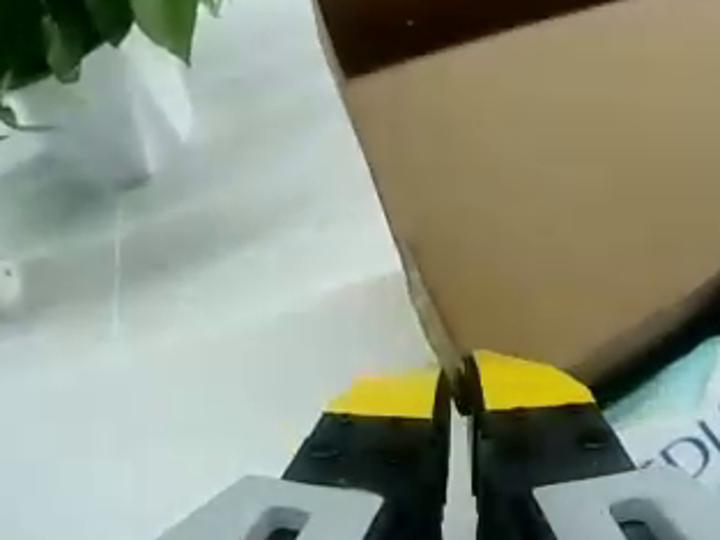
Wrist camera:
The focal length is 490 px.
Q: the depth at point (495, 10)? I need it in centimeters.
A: 18.5 cm.
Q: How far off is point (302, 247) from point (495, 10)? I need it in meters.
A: 0.187 m.
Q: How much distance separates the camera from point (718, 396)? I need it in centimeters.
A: 14.5 cm.
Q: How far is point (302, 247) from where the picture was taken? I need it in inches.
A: 12.3 in.
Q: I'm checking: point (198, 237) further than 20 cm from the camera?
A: Yes.
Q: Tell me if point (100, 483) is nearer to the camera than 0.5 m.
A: Yes.
